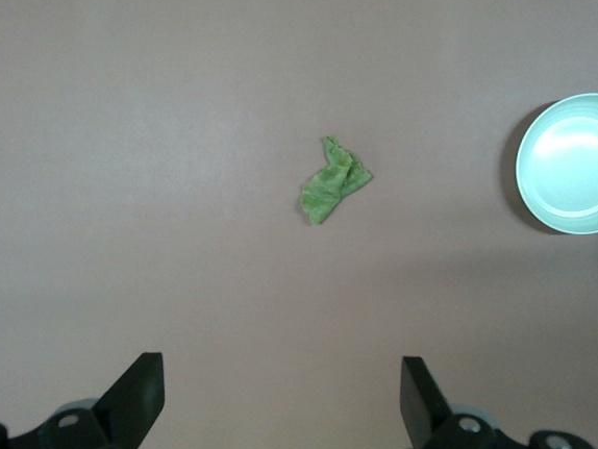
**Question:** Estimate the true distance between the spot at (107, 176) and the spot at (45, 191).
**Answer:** 0.104 meters

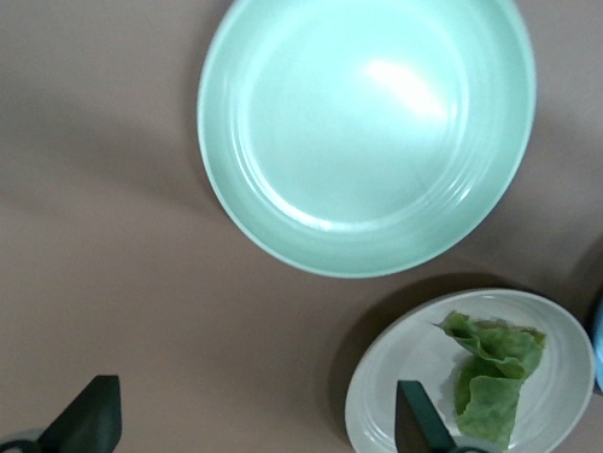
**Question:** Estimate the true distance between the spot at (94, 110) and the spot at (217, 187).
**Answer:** 0.090 meters

